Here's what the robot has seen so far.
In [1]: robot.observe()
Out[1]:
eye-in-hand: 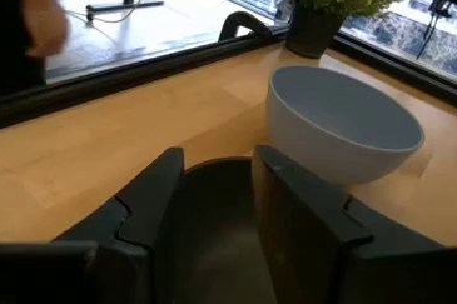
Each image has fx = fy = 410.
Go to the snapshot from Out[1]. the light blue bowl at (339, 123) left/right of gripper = right
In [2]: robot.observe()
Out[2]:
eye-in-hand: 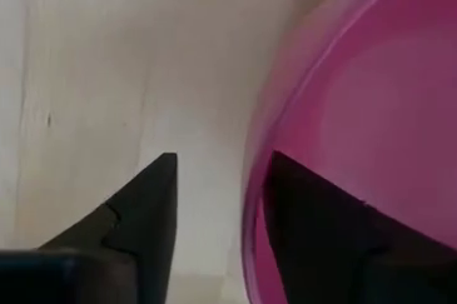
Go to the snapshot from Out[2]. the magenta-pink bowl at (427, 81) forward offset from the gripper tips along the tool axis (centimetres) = 4.5
